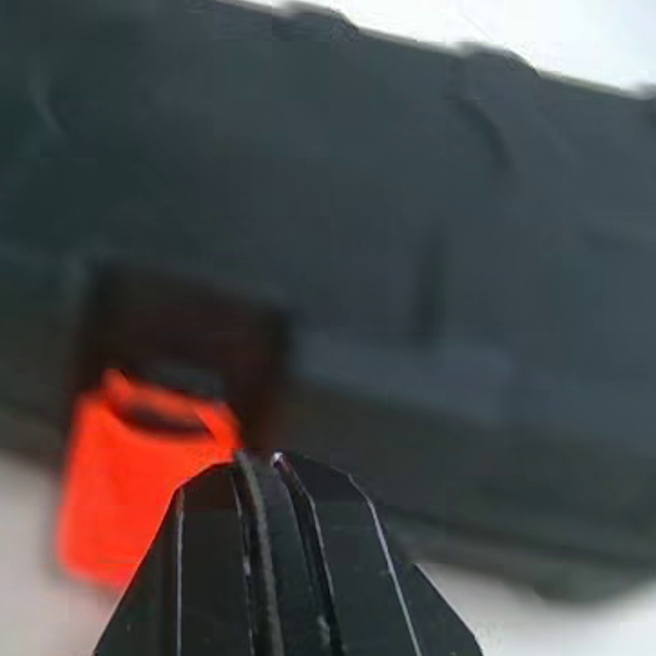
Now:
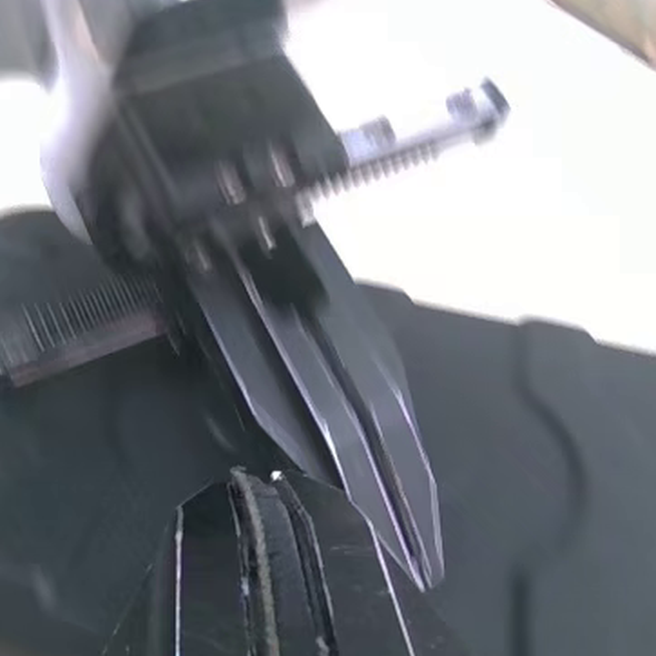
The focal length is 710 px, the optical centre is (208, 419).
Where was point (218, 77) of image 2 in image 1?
out of view
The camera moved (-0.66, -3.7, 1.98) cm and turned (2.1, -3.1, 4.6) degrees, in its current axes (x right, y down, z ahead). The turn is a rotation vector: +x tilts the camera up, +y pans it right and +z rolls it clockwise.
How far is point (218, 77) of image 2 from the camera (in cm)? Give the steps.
Same point in image 1: out of view, so can't triangulate
Depth ≈ 12.8 cm
